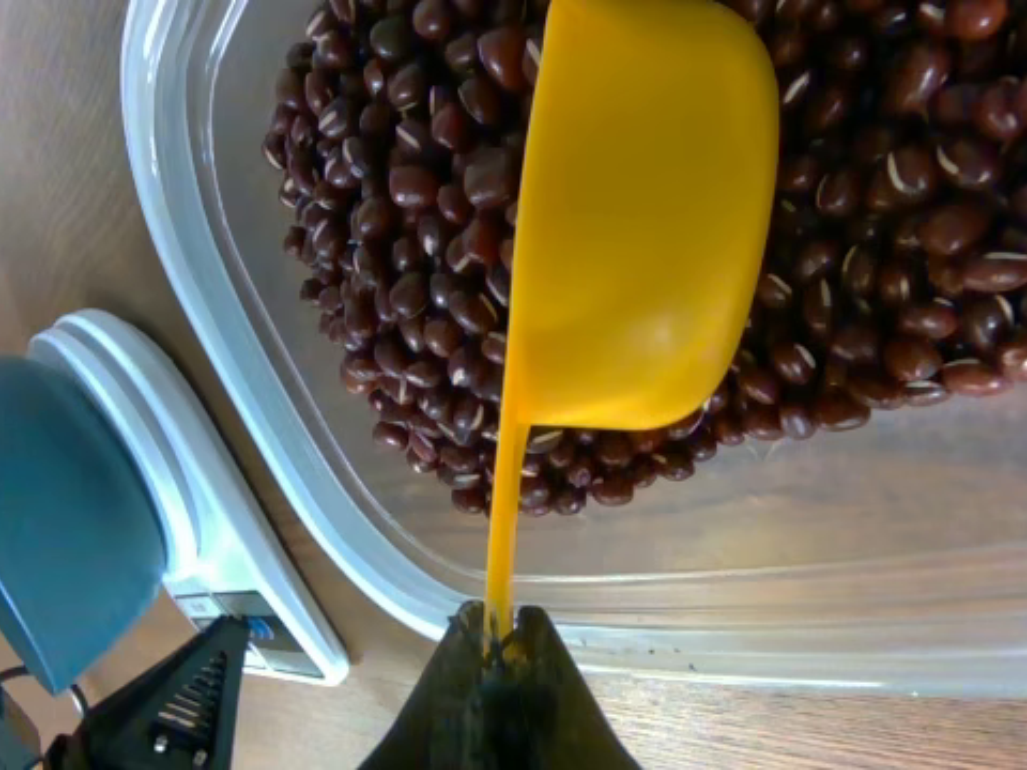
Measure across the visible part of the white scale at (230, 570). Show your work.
True span: about 21.4 cm
Edges: (75, 312), (291, 679)
Span in pixels = sqrt((291 - 75)^2 + (679 - 312)^2) = 426 px
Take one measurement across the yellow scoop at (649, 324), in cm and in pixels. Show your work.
True span: about 3.0 cm
Edges: (512, 307), (739, 335)
Span in pixels = sqrt((739 - 512)^2 + (335 - 307)^2) = 229 px
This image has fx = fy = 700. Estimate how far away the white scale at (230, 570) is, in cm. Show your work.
Distance from the camera = focal length * true span / span in pixels = 700 * 21.4 / 426 = 35.2 cm
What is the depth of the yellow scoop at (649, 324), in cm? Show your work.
Distance from the camera = focal length * true span / span in pixels = 700 * 3.0 / 229 = 9.2 cm
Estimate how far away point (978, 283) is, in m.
0.08
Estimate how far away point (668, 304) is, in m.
0.09
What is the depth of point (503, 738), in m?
0.07
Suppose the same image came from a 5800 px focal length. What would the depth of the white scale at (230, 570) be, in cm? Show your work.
Distance from the camera = focal length * true span / span in pixels = 5800 * 21.4 / 426 = 291.4 cm
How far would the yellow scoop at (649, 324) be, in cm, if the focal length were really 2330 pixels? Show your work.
Distance from the camera = focal length * true span / span in pixels = 2330 * 3.0 / 229 = 30.5 cm
